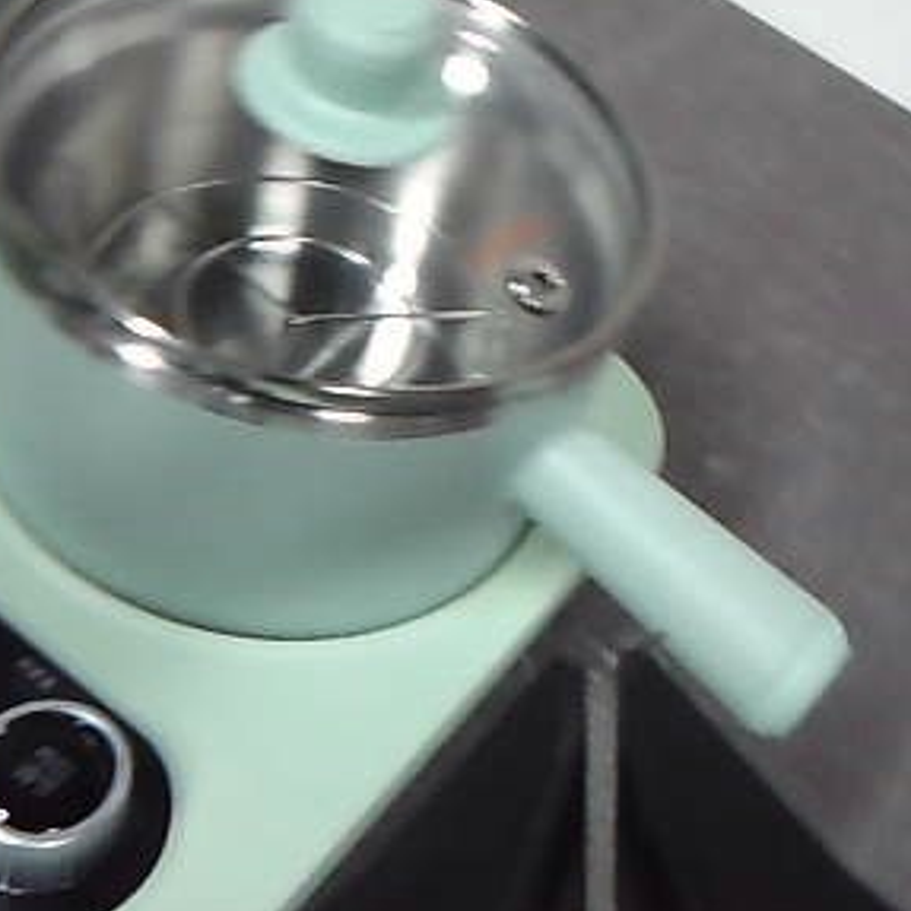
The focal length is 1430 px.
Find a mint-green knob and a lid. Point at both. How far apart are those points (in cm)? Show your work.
Mint-green knob: at (338, 77), depth ≈ 30.4 cm
Lid: at (211, 182), depth ≈ 37.3 cm
Gap across the image ≈ 4.7 cm
Depth gap = 37.3 - 30.4 = 6.9 cm
Straight-line distance = √(gap across the image² + depth gap²) = √(4.7² + 6.9²) = 8.3 cm
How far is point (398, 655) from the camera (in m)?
0.35
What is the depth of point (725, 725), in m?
0.44
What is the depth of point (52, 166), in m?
0.34
